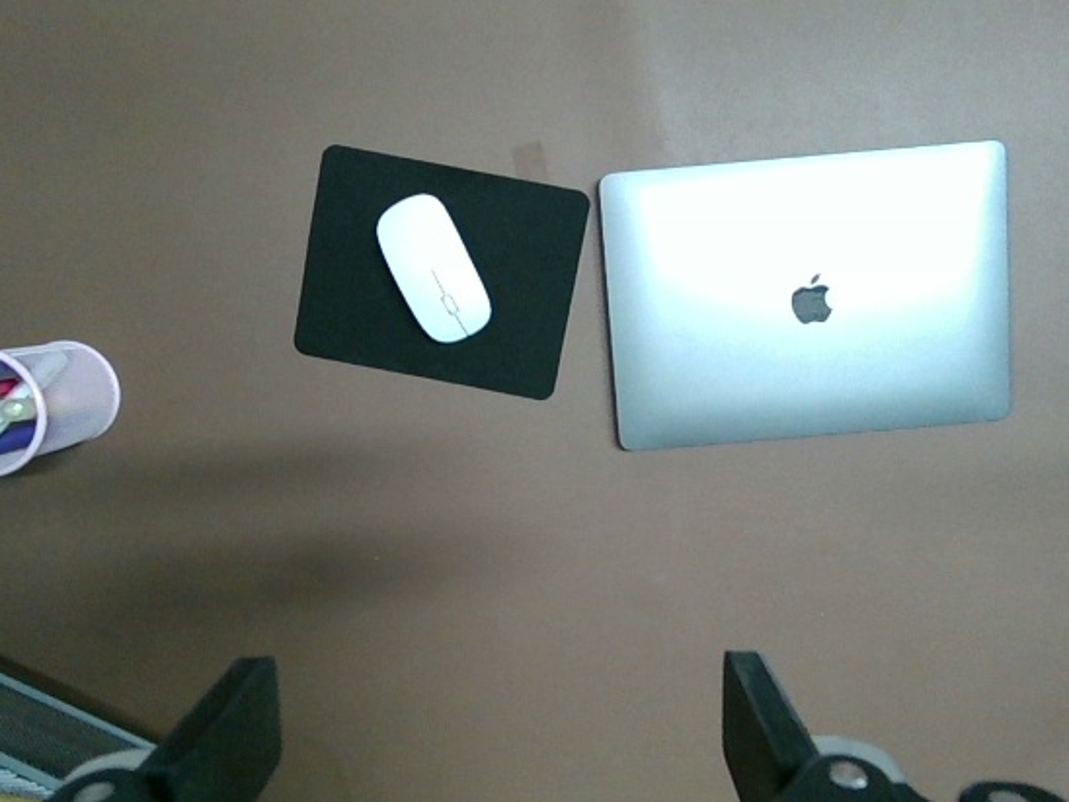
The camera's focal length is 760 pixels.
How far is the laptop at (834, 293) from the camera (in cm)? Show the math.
Real size ≈ 30.3 cm
Edge pixels: (609, 313), (1008, 279)
Size in the image = sqrt((1008 - 609)^2 + (313 - 279)^2) = 400 px
Distance = focal length * real size / size in the image = 760 * 30.3 / 400 = 57.6 cm
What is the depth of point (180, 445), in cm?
60.4
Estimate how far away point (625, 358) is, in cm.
58.0
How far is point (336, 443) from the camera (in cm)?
60.1
